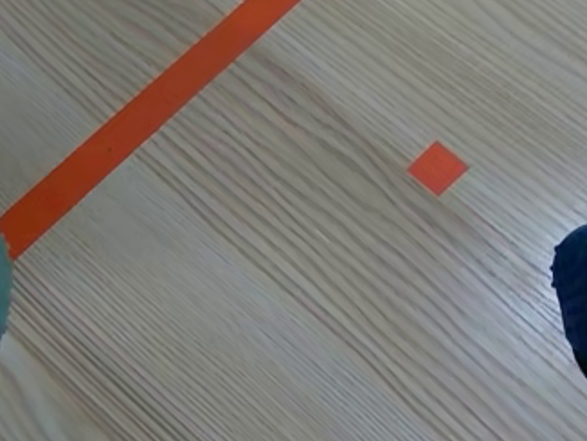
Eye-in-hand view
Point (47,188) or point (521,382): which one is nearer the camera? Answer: It looks like point (521,382) is nearer.
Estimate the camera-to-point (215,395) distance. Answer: 0.285 meters, roughly.
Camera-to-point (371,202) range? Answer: Around 0.309 meters.
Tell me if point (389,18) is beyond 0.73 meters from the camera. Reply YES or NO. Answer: NO
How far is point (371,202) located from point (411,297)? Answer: It's about 0.046 meters.
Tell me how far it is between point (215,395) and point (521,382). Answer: They're about 0.123 meters apart.
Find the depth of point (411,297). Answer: Point (411,297) sits about 0.293 meters away.
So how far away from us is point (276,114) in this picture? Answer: About 0.329 meters.
